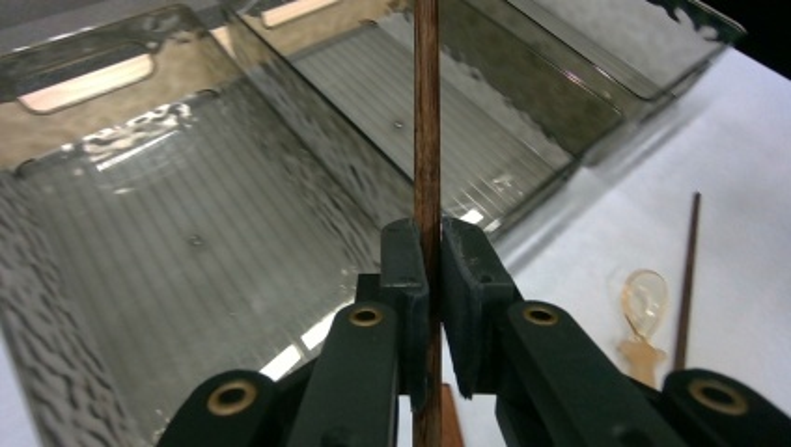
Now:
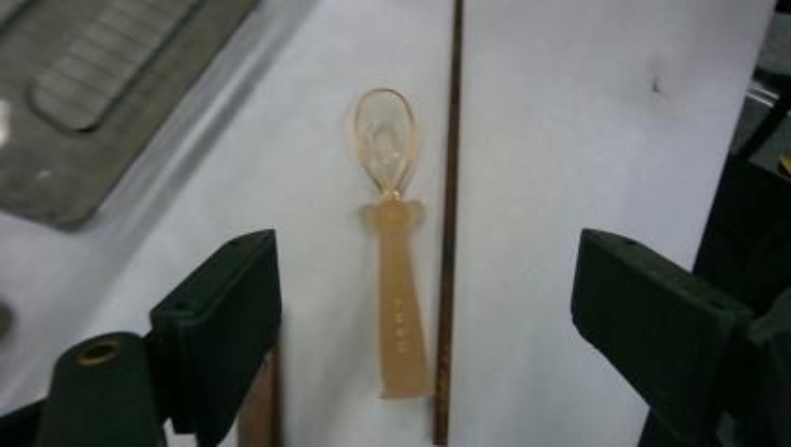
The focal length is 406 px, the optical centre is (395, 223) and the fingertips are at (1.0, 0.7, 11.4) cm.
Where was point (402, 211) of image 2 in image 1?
[654, 353]
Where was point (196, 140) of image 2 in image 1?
[516, 259]
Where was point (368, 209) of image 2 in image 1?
[627, 344]
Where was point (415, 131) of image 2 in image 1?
[665, 303]
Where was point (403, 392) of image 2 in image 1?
out of view
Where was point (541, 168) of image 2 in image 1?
[747, 360]
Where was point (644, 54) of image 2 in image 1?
out of view
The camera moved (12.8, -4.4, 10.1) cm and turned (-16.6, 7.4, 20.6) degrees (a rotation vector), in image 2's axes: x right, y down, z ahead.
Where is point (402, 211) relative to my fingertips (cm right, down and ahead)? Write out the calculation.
Same point in image 1: (654, 353)
Lens distortion: small
Corrected for the turn = (654, 353) rotated by (16.6, -7.4, -20.6) degrees = (589, 148)
Shift in x = 589 − 402 = 187 px
Pixels from centre = 589 − 395 = 194 px
Depth = (focal length × move right − pixels from centre × move ahead) / shift = (406 × 12.8 − 194 × 10.1) / 187 = (5196.8 − 1959.4) / 187 = 3237.4 / 187 = 17.3 cm
Right of the camera = (x − centre x) × depth / focal length = (402 − 395) × 17.3 / 406 = 0.3 cm
Down from the camera = (y − centre y) × depth / focal length = (211 − 223) × 17.3 / 406 = -0.5 cm
From the fingertips = (right, down, depth) − fingertips = (0.3, -0.5, 17.3) − (1.0, 0.7, 11.4) = (-0.7, -1.2, 5.9) cm
Would the fingertips close on that exact spot? no
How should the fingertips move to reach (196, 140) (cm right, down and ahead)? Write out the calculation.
Same point in image 1: (516, 259)
Lens distortion: small
Corrected for the turn = (516, 259) rotated by (16.6, -7.4, -20.6) degrees = (448, 107)
Shift in x = 448 − 196 = 252 px
Pixels from centre = 448 − 395 = 53 px
Depth = (focal length × move right − pixels from centre × move ahead) / shift = (406 × 12.8 − 53 × 10.1) / 252 = (5196.8 − 535.3) / 252 = 4661.5 / 252 = 18.5 cm
Right of the camera = (x − centre x) × depth / focal length = (196 − 395) × 18.5 / 406 = -9.1 cm
Down from the camera = (y − centre y) × depth / focal length = (140 − 223) × 18.5 / 406 = -3.8 cm
From the fingertips = (right, down, depth) − fingertips = (-9.1, -3.8, 18.5) − (1.0, 0.7, 11.4) = (-10.1, -4.5, 7.1) cm
Would the fingertips close on that exact spot? no
